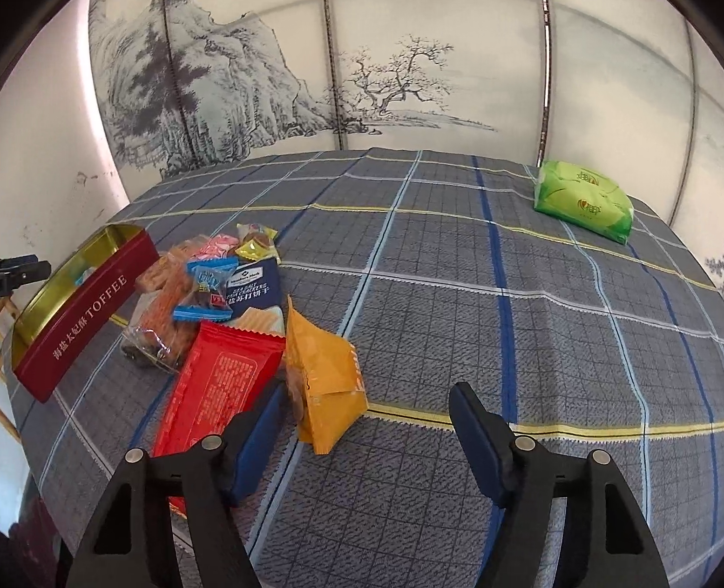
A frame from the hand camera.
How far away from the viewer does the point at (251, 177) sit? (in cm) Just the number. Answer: 47.9
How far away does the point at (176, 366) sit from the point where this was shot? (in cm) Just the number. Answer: 15.3
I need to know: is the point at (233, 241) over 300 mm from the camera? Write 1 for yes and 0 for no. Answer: 0
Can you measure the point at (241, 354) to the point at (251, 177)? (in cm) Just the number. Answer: 44.9
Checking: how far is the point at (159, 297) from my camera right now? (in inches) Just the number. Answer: 6.5
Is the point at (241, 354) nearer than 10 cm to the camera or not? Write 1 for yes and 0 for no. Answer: 0
